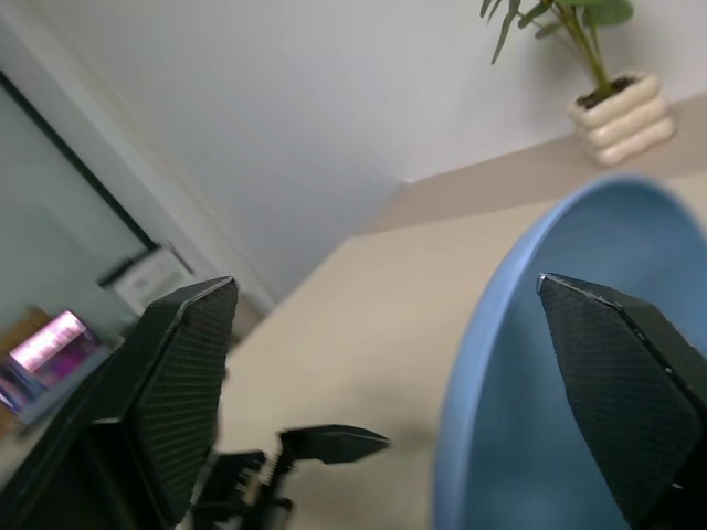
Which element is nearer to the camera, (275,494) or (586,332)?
(586,332)

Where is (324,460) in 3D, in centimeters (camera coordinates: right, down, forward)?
(-1.5, 12.4, 27.4)

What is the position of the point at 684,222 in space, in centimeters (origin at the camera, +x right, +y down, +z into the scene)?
(11.3, -1.4, 14.4)

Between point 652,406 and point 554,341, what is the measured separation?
0.032 m

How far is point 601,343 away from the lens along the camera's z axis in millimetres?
78

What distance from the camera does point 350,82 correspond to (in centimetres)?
85.4

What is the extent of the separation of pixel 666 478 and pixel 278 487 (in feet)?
0.788

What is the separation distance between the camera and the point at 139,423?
5.8 cm

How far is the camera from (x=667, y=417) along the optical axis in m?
0.063

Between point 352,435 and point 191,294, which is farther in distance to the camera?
point 352,435

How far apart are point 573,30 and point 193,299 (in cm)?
61.1

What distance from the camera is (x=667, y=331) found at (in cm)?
6.9

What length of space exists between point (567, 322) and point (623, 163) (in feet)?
1.773

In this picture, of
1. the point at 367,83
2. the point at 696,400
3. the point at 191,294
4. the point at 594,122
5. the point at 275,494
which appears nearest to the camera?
the point at 696,400

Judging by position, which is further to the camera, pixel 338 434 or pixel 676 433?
pixel 338 434

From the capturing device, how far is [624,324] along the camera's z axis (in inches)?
2.81

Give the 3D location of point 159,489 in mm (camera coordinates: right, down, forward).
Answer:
(-27, 33, 63)

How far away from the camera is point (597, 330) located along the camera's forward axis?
0.079 metres

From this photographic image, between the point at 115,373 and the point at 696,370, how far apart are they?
83mm

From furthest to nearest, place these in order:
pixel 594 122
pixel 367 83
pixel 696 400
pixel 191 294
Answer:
pixel 367 83
pixel 594 122
pixel 191 294
pixel 696 400

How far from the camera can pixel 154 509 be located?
6.3 centimetres

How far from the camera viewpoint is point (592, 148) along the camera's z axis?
550 mm

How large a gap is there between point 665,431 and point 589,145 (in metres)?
0.578
